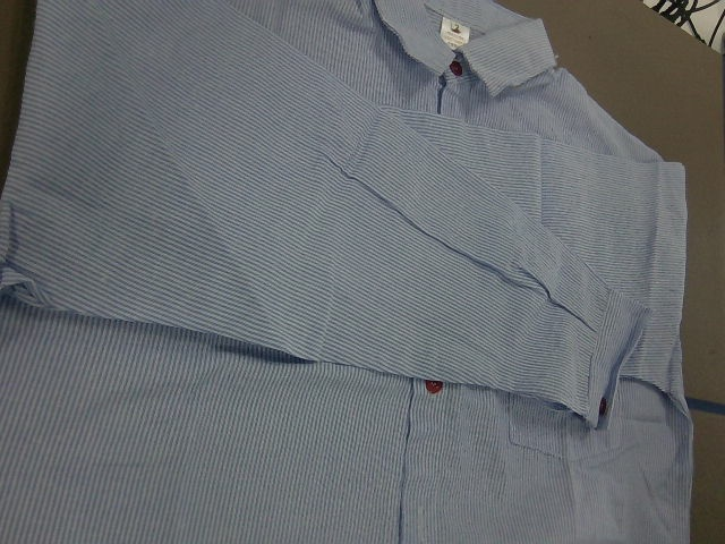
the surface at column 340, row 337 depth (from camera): 32.7 centimetres
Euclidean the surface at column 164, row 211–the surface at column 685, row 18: 69.2 centimetres
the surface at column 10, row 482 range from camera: 24.4 centimetres
